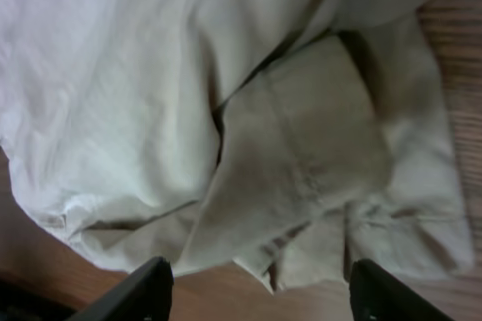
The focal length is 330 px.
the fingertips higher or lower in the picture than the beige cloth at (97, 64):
lower
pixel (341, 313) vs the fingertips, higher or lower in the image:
lower
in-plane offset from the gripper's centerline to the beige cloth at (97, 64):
left: 7.4 cm and up: 4.8 cm
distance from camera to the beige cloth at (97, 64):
14.7 cm
